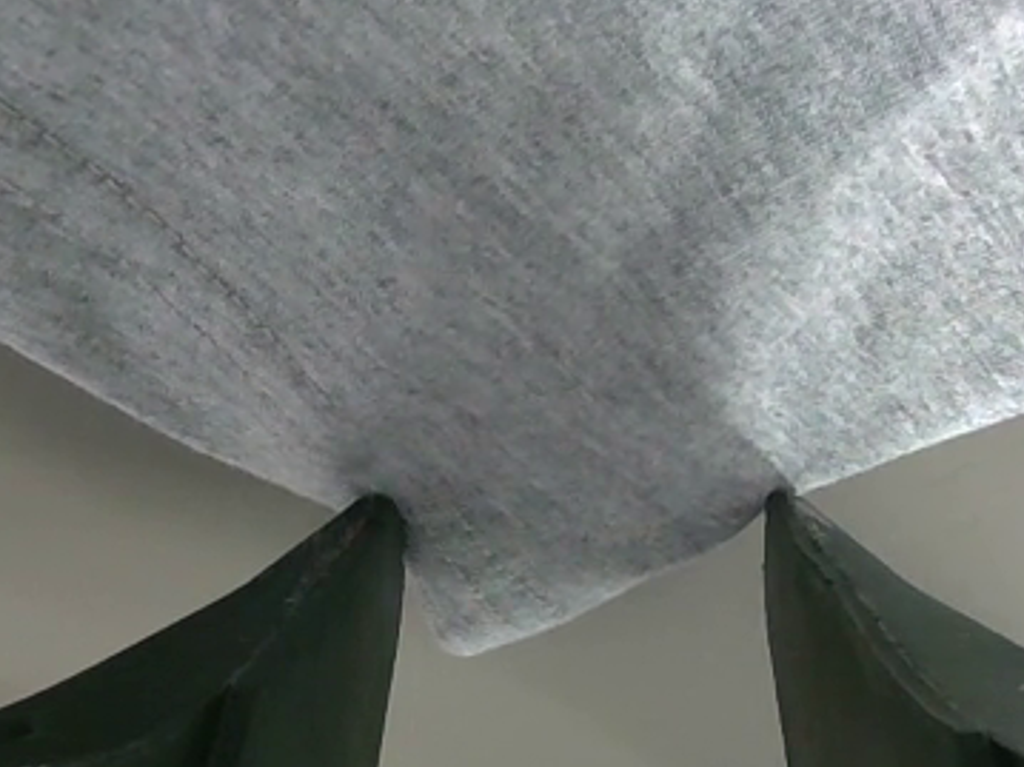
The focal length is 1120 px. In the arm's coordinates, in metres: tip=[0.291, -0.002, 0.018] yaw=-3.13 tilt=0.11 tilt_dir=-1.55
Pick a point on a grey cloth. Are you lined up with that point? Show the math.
Grey cloth: pixel (563, 124)
Where the gripper would land: (580, 527)
Error right in the picture ≈ 0.000 m
Error up in the picture ≈ 0.061 m
Picture right, in the arm's axes = (cos(yaw), sin(yaw)) = (cos(-3.13), sin(-3.13)) = (-1.000, -0.012)
Picture up, in the arm's axes = (-sin(yaw), cos(yaw)) = (0.012, -1.000)
Move = error right × picture right + error up × picture up = 0.000 × (-1.000, -0.012) + 0.061 × (0.012, -1.000) = (0.001, -0.061) m
New position = tip + move = (0.291, -0.002) + (0.001, -0.061) = (0.292, -0.063) m
Length of the move = √(0.001² + (-0.061)²) = 0.061 m
Lined up (within 0.02 m)? 0.061 ≥ 0.02, so no
